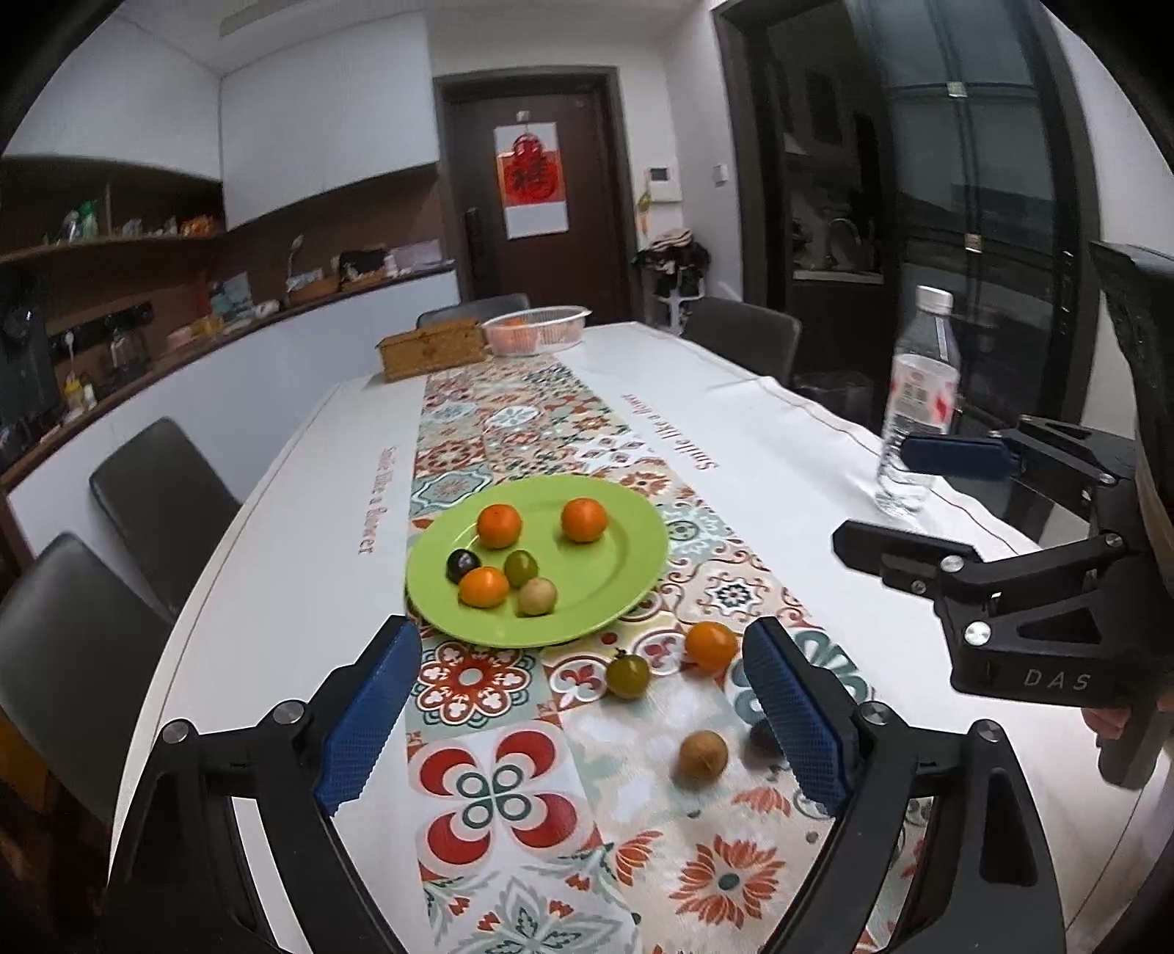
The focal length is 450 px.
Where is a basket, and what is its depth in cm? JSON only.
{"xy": [527, 332], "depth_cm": 98.6}
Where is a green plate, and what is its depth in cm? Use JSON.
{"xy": [601, 577], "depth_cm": 35.0}
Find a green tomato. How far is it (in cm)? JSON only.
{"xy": [519, 568], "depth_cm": 33.9}
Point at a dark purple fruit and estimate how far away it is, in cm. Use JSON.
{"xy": [462, 561], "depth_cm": 35.1}
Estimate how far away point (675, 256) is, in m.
1.967
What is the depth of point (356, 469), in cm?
59.4
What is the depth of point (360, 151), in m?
1.304
